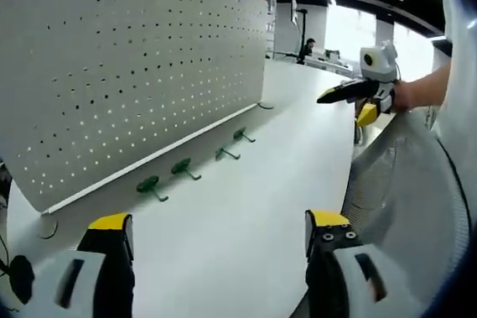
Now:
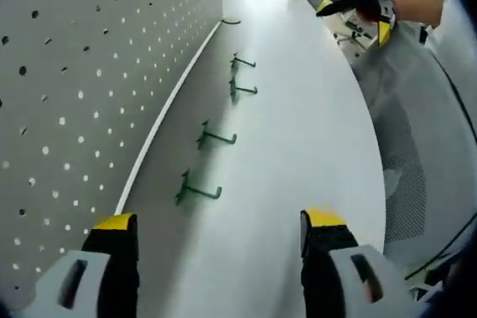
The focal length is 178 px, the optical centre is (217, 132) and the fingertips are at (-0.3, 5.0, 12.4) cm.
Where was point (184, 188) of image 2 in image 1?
[149, 187]
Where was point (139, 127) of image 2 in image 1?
[137, 150]
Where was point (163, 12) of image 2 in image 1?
[191, 83]
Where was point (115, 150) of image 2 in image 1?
[114, 151]
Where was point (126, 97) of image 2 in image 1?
[134, 127]
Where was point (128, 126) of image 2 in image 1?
[130, 144]
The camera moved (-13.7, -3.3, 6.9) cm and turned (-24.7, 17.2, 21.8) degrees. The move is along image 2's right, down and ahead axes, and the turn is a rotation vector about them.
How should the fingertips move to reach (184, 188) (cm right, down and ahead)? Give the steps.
Match in image 1: (149, 187)
Lens distortion: small
With the camera's turn undone = (149, 187) rotated by (24.7, -17.2, -21.8) degrees = (101, 146)
Parallax in x = 101 − 184 = -83 px
Pixels from centre = 101 − 217 = -116 px
Depth = (focal length × move right − pixels from centre × move ahead) / parallax = (178 × (-13.7) − (-116) × 6.9) / (-83) = (-2438.6 − (-800.4)) / (-83) = -1638.2 / (-83) = 19.7 cm
Right of the camera ≈ -3.9 cm
Down from the camera ≈ 6.5 cm
Offset = (right, down, depth) − fingertips = (-3.9, 6.5, 19.7) − (-0.3, 5.0, 12.4) = (-3.6, 1.5, 7.3) cm
Between the fingers? no
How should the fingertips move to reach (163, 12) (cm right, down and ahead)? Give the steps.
Match in image 1: (191, 83)
Lens distortion: too large to triangulate
Depth ≈ 18.4 cm
Right of the camera ≈ -7.0 cm
Down from the camera ≈ -15.5 cm
Offset = (right, down, depth) − fingertips = (-7.0, -15.5, 18.4) − (-0.3, 5.0, 12.4) = (-6.7, -20.5, 6.0) cm
Between the fingers? no
